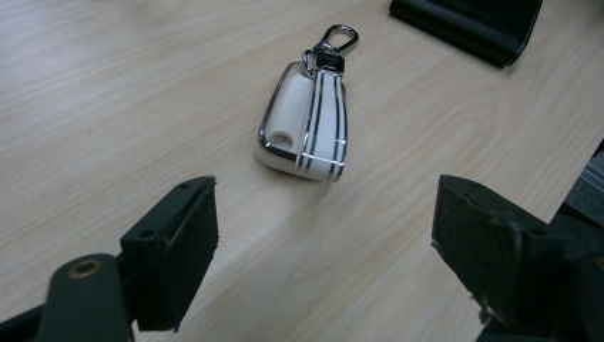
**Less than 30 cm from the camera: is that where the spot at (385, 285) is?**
Yes.

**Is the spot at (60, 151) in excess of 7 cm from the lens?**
Yes.

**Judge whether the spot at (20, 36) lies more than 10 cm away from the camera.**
Yes.

